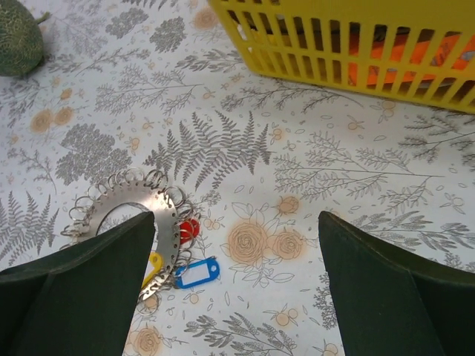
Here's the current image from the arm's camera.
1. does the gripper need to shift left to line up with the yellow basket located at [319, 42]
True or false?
false
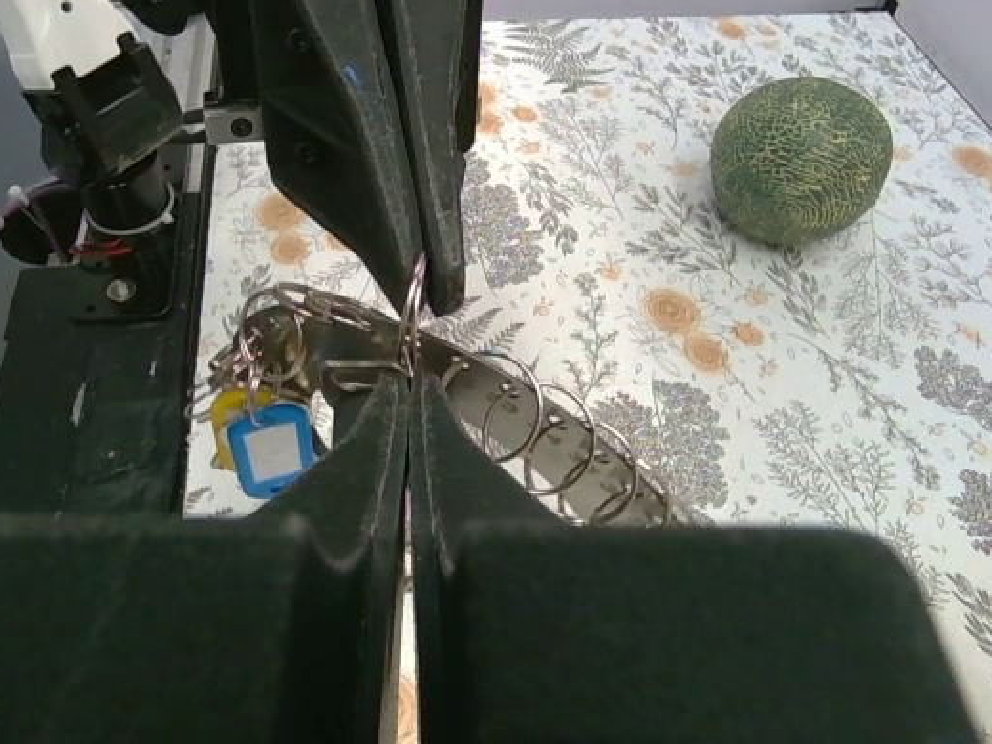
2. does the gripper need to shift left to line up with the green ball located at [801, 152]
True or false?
false
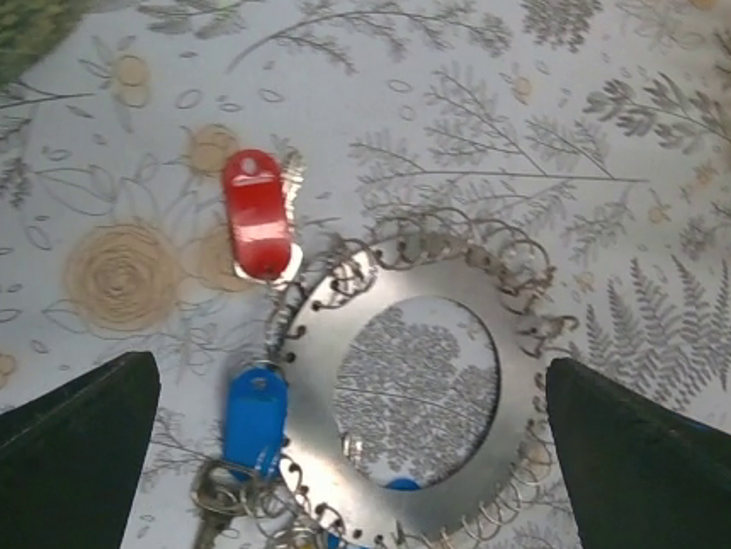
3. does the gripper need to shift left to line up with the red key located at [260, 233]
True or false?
true
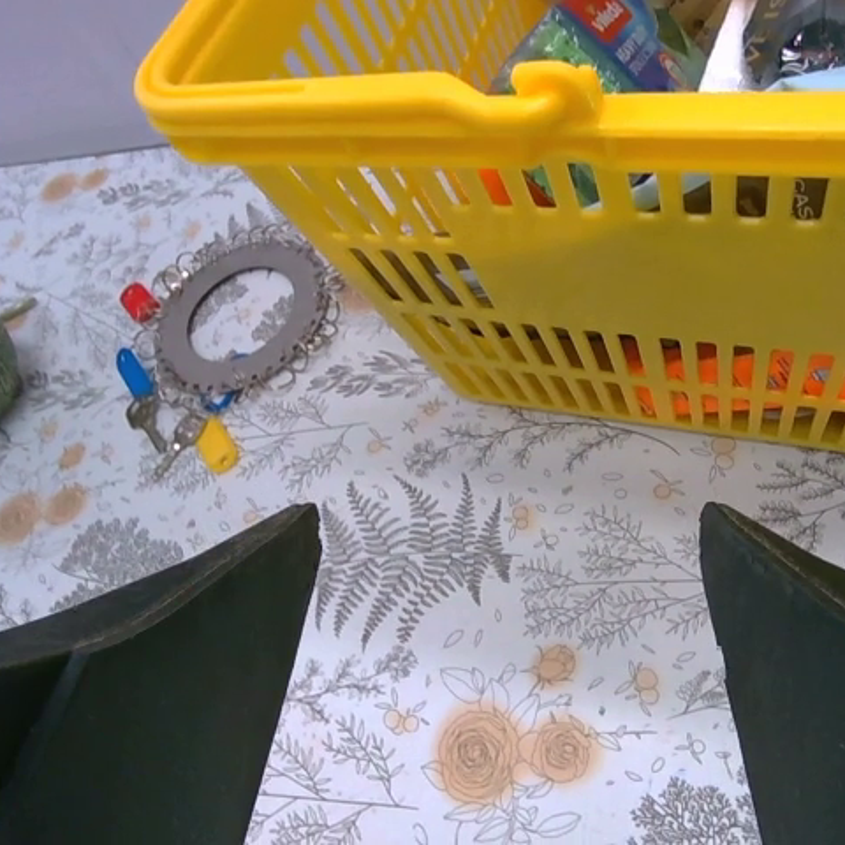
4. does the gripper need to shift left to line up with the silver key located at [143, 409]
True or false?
true
